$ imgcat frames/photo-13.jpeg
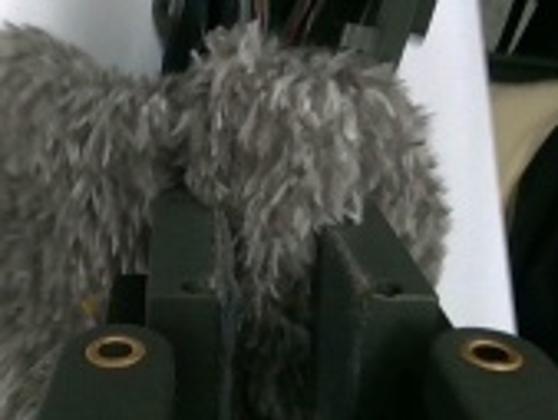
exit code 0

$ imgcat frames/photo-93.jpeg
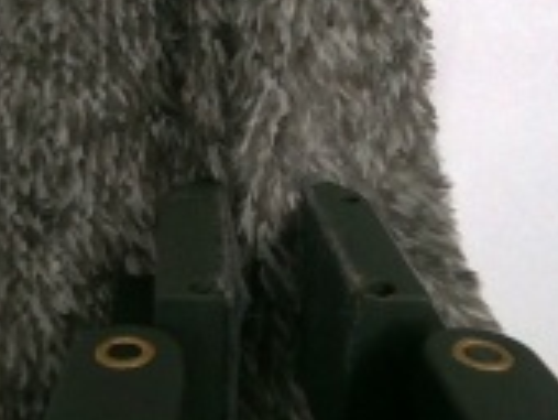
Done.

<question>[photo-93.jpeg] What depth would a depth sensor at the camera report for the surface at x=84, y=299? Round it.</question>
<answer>10 centimetres.</answer>
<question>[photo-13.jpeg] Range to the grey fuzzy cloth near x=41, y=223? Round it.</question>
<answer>11 centimetres.</answer>
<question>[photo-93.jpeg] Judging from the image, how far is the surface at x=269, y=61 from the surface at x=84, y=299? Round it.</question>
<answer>5 centimetres.</answer>
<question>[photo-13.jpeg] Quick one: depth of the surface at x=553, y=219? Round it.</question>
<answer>35 centimetres.</answer>
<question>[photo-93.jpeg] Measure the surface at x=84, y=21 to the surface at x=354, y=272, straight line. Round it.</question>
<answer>7 centimetres.</answer>
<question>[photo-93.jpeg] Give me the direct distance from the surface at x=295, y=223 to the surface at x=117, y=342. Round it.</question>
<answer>4 centimetres.</answer>
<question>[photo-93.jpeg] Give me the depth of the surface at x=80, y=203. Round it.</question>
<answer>11 centimetres.</answer>
